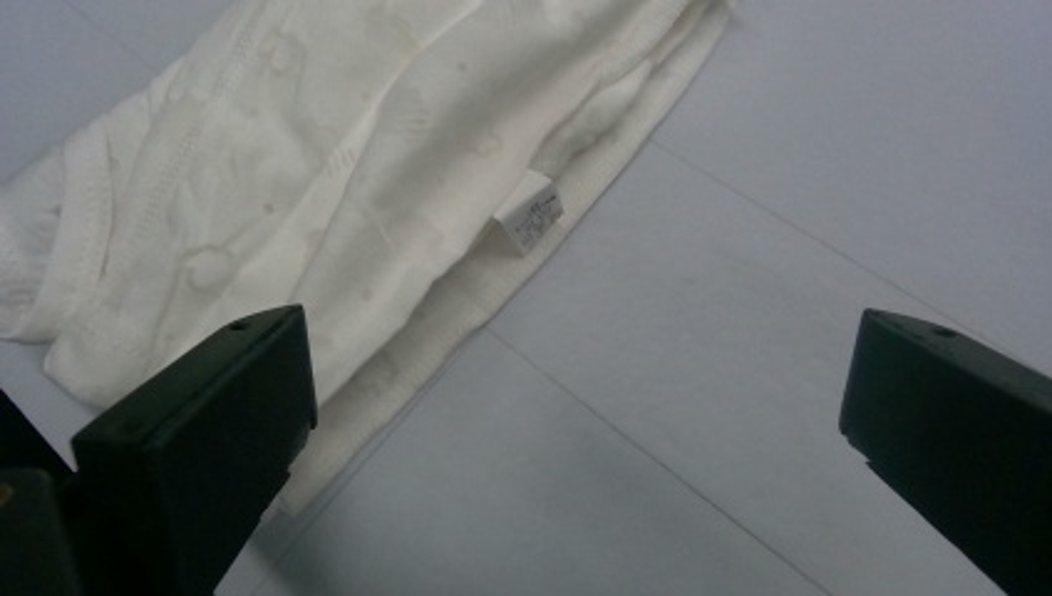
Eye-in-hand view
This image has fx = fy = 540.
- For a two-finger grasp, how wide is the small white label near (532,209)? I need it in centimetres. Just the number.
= 2.0
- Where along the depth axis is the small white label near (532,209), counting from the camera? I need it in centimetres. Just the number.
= 16.1
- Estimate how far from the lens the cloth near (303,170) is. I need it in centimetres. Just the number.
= 15.2
